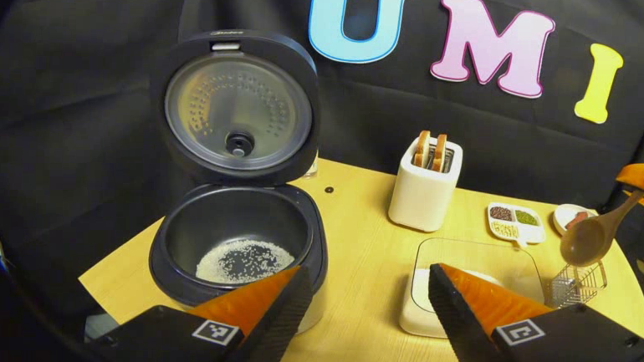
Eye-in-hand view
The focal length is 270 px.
**Check: the white toaster located at (424,197) nearer than 30 inches to camera?**
yes

**Check: pixel (519,243) nearer than 30 inches to camera?**
yes

**Check: pixel (342,268) nearer than 50 inches to camera?**
yes

**Check: pixel (349,220) nearer than 56 inches to camera?**
yes

**Check: pixel (431,185) nearer than 13 inches to camera?**
no

